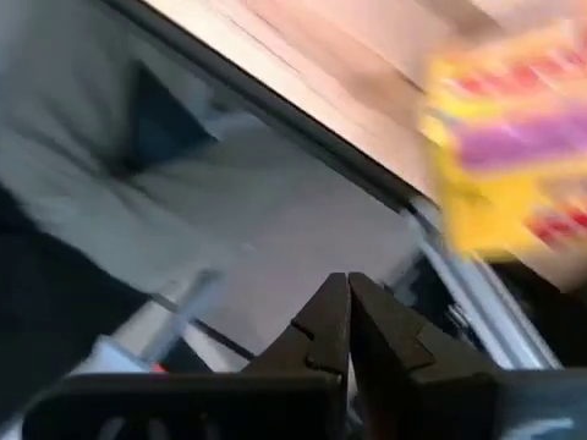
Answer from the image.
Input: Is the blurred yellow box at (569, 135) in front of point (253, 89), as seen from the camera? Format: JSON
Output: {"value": true}
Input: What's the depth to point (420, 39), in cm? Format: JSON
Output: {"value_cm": 19.7}
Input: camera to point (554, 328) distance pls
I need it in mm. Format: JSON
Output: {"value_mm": 222}
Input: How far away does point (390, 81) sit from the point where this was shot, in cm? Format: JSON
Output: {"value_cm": 21.3}
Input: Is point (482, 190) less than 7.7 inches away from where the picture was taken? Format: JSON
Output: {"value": true}
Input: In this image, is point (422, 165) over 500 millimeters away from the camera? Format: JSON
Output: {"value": false}
